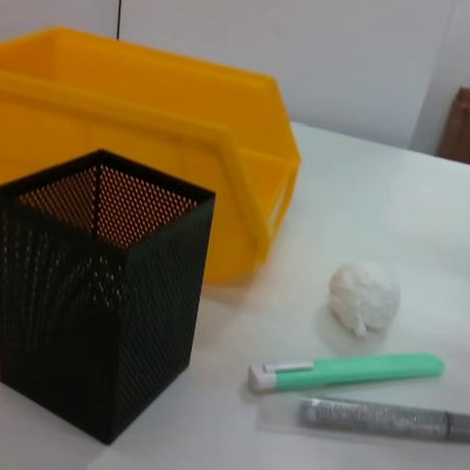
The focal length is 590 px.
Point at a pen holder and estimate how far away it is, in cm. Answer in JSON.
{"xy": [72, 337], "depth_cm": 26.3}
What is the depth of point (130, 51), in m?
0.47
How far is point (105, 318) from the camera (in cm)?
24.9
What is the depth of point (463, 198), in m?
0.63
